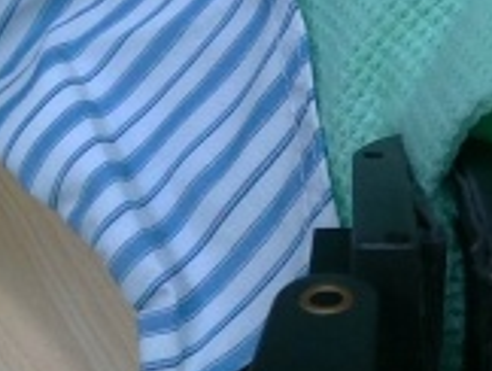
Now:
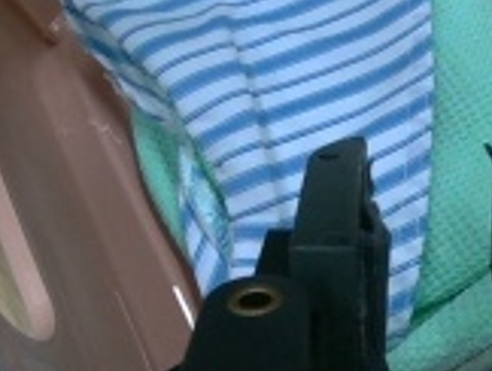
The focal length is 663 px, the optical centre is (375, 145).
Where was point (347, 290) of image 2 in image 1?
on the gripper
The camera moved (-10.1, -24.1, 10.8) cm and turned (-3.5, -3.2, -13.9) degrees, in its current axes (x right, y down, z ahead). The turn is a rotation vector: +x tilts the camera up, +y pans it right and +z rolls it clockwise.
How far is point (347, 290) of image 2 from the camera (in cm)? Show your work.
Match in image 1: it moves with the camera, so can't triangulate
Depth by eye ≈ 7.6 cm
